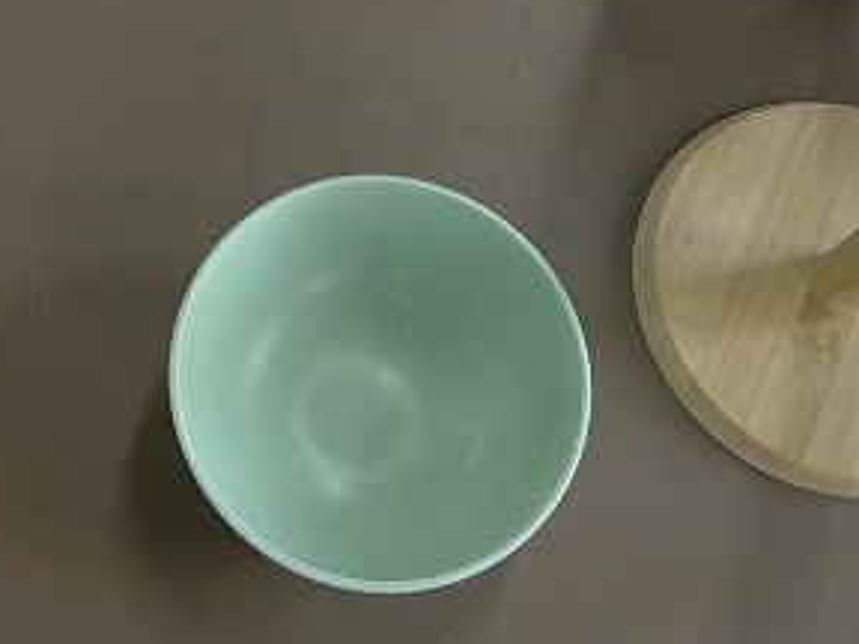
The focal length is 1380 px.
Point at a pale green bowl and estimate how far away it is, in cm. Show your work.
Position in the image: (383, 365)
Edges: (171, 384), (589, 384)
Span in the image = 589 - 171 = 418 px
Real span ≈ 13.3 cm
Depth = focal length × real span / span in the image = 1380 × 13.3 / 418 = 43.9 cm
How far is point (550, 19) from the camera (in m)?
0.559
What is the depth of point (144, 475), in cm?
47.7
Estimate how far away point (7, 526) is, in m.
0.468
